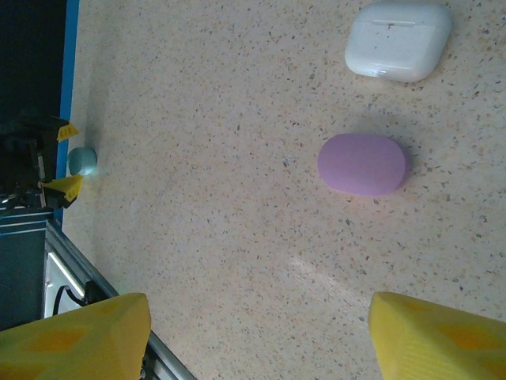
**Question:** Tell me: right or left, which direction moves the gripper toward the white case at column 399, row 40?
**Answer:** right

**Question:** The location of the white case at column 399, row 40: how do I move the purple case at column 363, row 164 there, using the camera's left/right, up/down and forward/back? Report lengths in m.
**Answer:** 0.017 m right / 0.073 m up / 0.015 m back

